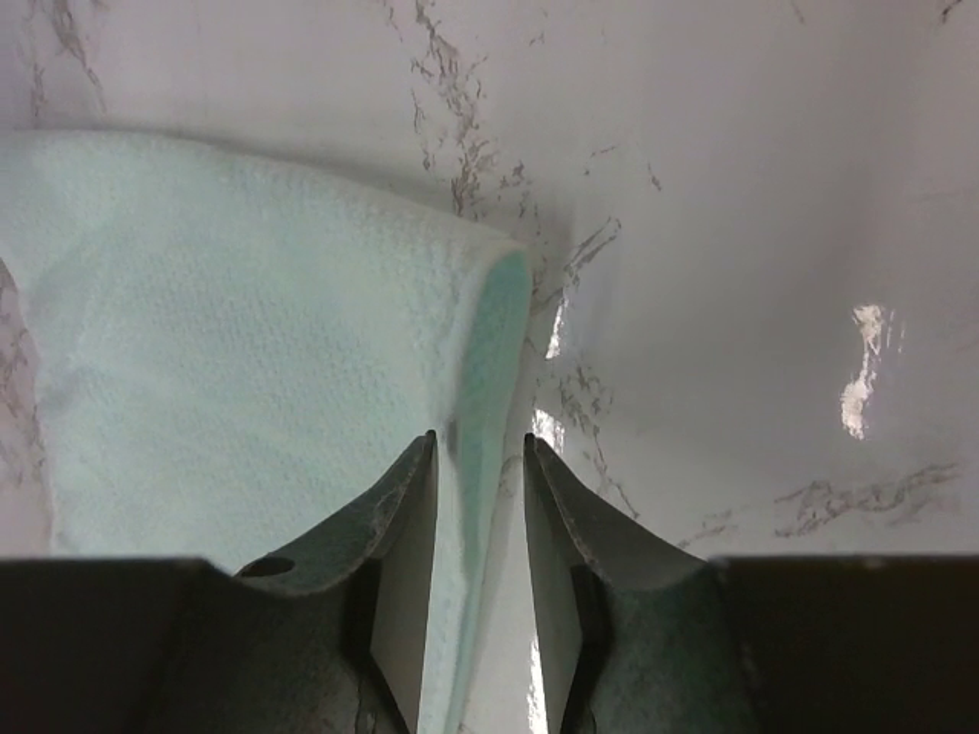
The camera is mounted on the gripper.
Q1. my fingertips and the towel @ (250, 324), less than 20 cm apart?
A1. Yes.

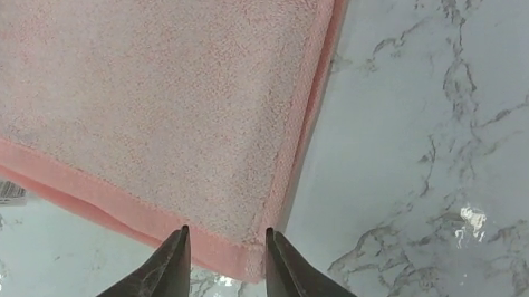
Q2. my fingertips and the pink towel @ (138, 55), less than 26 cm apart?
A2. Yes.

